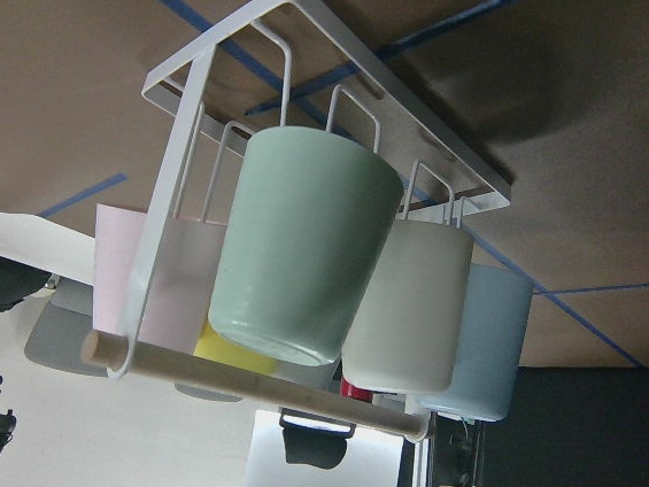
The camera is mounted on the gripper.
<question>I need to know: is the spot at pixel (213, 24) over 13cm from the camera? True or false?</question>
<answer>true</answer>
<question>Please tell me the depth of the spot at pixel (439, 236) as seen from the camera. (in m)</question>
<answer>0.269m</answer>
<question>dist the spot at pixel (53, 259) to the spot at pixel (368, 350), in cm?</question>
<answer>106.0cm</answer>
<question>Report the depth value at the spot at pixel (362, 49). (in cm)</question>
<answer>27.3cm</answer>
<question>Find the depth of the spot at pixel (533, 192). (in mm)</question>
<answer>391mm</answer>
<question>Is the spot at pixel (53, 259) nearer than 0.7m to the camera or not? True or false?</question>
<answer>false</answer>
